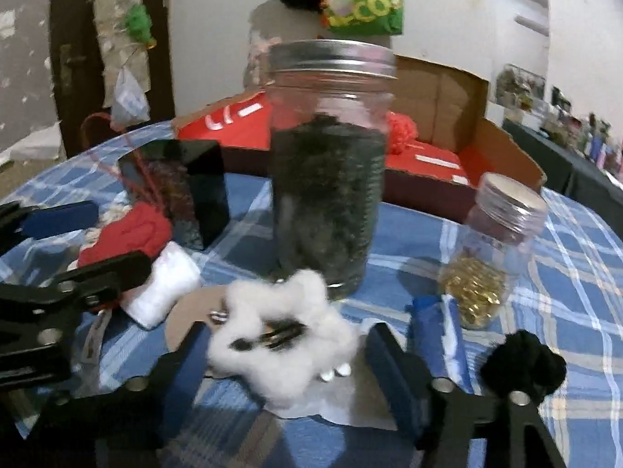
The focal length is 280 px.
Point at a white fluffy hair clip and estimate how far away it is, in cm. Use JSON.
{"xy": [281, 374], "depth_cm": 10.0}
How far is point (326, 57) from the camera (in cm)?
8.3
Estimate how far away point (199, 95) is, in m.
1.459
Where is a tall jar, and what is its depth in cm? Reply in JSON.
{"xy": [330, 96], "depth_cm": 9.2}
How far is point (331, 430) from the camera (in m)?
0.097
